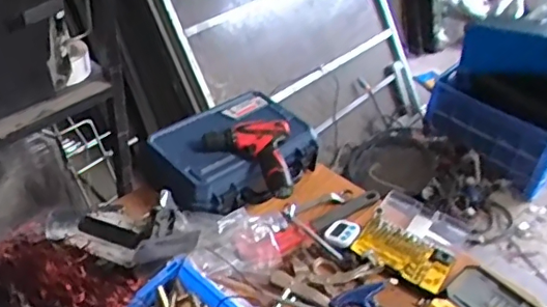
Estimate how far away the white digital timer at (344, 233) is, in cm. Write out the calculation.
Endpoints: (352, 221), (332, 245)
Actual size ≈ 6.4 cm
Size in the image = √((352 − 332)² + (245 − 221)²) = 31 px
Focal length ≈ 570 px
Depth = focal length × actual size ÷ size in the image = 570 × 6.4 ÷ 31 = 117.7 cm
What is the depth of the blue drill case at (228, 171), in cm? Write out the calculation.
Endpoints: (155, 187), (305, 122)
Actual size ≈ 36.4 cm
Size in the image = √((305 − 155)² + (187 − 122)²) = 163 px
Depth = focal length × actual size ÷ size in the image = 570 × 36.4 ÷ 163 = 127.3 cm
